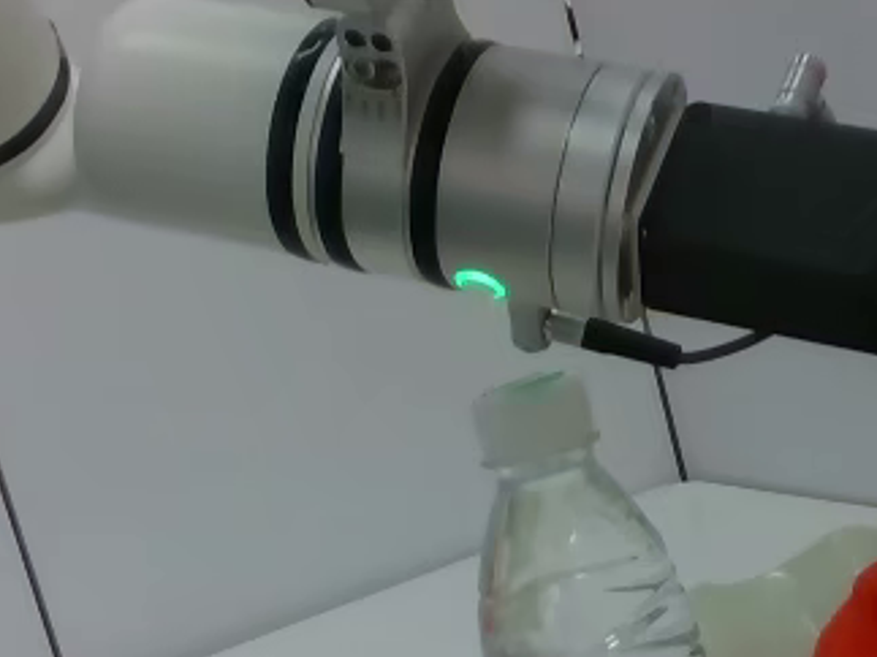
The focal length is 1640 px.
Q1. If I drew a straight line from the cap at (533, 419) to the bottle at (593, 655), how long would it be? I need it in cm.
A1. About 6.3 centimetres apart.

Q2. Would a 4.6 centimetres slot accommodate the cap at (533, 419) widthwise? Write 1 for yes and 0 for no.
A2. 1

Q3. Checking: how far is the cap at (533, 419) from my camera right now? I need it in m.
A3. The depth is 0.427 metres.

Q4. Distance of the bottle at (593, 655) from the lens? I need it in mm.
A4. About 427 millimetres from the camera.

